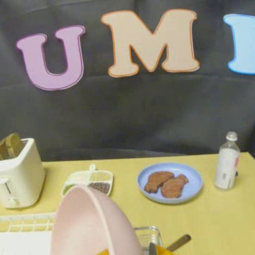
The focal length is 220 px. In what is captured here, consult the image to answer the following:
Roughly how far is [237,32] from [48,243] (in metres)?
1.023

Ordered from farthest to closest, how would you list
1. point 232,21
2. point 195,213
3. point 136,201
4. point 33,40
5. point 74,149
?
point 74,149
point 33,40
point 232,21
point 136,201
point 195,213

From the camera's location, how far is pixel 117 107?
3.025 feet

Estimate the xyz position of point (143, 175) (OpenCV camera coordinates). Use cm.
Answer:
(5.1, 17.5, 68.1)

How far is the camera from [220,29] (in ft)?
2.442

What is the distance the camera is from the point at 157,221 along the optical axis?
1.614 feet

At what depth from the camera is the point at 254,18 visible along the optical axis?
68.1 centimetres

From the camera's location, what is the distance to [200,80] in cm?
83.2

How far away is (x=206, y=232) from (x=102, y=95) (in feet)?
2.308

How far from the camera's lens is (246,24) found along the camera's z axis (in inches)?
27.56

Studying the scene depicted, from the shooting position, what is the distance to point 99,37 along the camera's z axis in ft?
2.671

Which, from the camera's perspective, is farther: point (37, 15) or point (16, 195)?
point (37, 15)

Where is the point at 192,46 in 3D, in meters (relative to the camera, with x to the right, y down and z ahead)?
(0.246, -0.379, 0.791)

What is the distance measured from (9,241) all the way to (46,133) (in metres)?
0.633

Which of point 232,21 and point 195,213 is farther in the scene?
point 232,21

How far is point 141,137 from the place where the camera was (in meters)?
0.959

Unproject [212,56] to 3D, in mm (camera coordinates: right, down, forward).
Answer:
(325, -338, 791)

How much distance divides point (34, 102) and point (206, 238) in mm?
889

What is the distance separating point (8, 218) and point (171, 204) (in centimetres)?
43.8

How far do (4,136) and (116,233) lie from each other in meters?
1.054

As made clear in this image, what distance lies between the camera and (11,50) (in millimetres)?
827

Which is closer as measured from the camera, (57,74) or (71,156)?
(57,74)

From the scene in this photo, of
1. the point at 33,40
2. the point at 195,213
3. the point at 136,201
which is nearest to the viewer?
the point at 195,213
